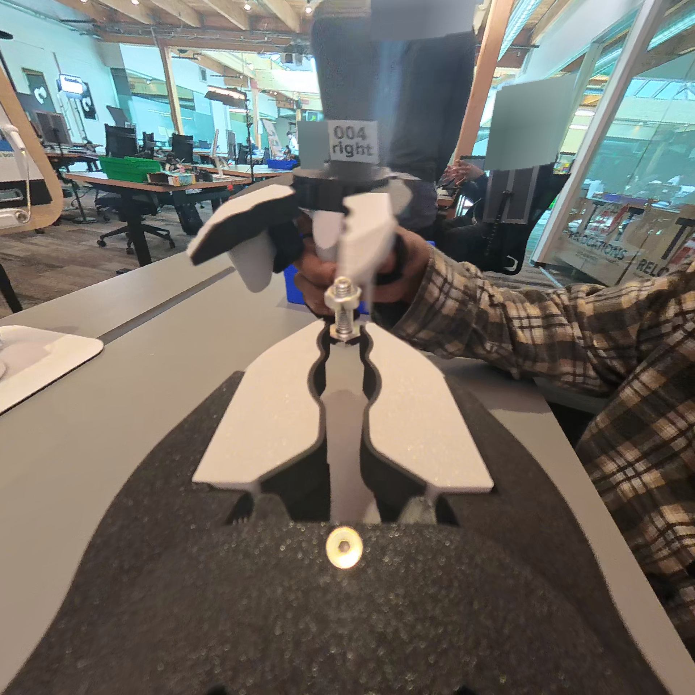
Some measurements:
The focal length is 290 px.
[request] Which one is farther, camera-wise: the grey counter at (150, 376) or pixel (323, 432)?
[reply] the grey counter at (150, 376)
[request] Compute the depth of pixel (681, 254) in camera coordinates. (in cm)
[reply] 211.8 centimetres
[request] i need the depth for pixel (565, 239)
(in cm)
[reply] 353.3 centimetres
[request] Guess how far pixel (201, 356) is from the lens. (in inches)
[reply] 15.2 inches
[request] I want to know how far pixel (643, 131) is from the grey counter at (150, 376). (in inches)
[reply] 183.0 inches
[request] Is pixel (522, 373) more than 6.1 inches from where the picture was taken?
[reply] yes
